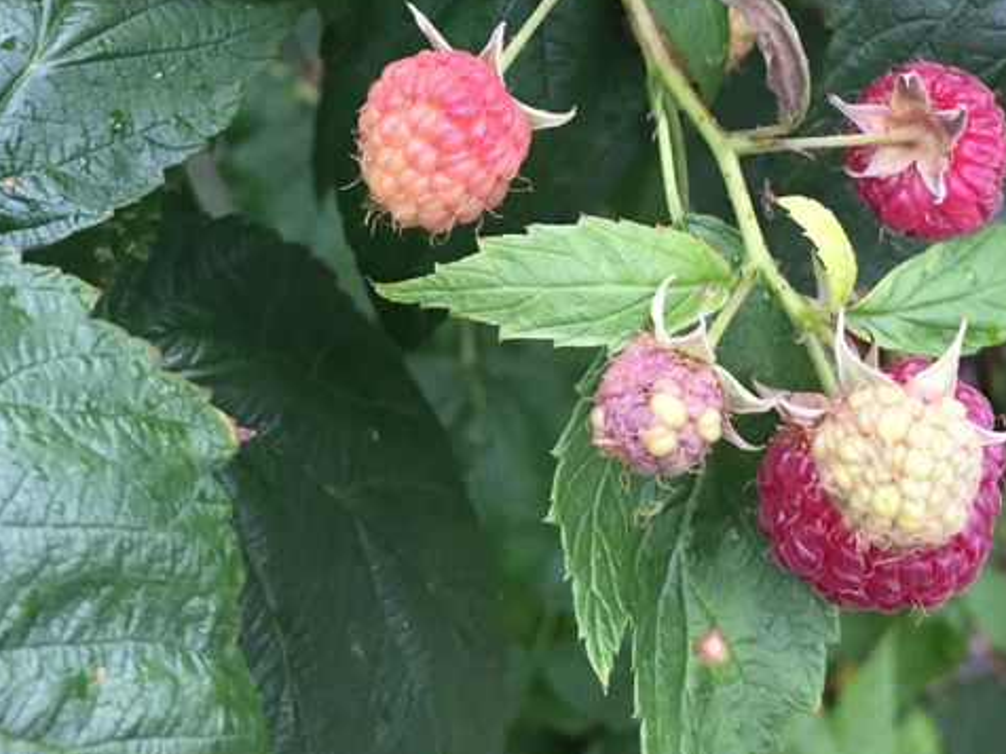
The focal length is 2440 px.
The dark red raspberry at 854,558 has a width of 2 cm.
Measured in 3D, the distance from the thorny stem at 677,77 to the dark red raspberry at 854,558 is 4 cm.
